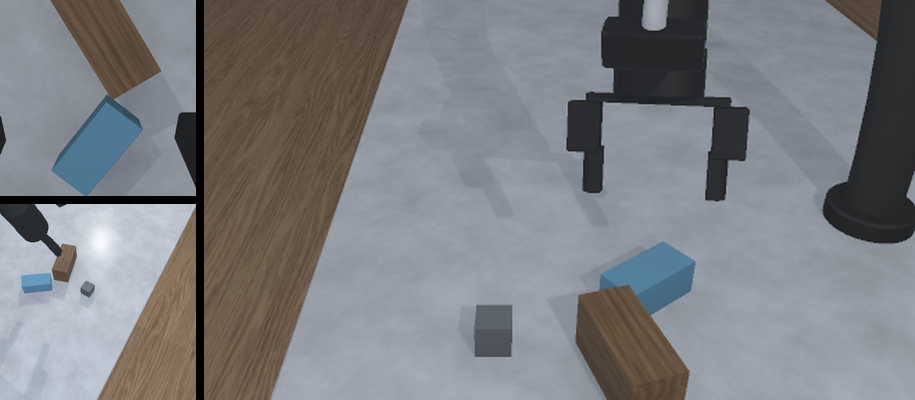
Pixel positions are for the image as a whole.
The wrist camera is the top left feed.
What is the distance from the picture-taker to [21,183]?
0.881 ft

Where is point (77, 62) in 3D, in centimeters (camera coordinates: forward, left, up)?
(24.2, 1.9, 3.2)

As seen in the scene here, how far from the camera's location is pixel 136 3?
0.229 m

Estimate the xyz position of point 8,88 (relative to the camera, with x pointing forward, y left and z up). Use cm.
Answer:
(25.0, 8.5, 0.9)

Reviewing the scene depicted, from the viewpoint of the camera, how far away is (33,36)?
9.41 inches

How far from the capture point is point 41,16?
235 millimetres

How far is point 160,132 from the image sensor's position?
0.825ft

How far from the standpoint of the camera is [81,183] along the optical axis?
22.9 cm

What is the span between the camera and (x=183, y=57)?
23.7 centimetres

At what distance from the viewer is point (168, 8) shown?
22.9 centimetres

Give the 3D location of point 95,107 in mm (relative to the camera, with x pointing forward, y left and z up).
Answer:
(250, 2, -9)

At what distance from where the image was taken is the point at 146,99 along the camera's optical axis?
246mm
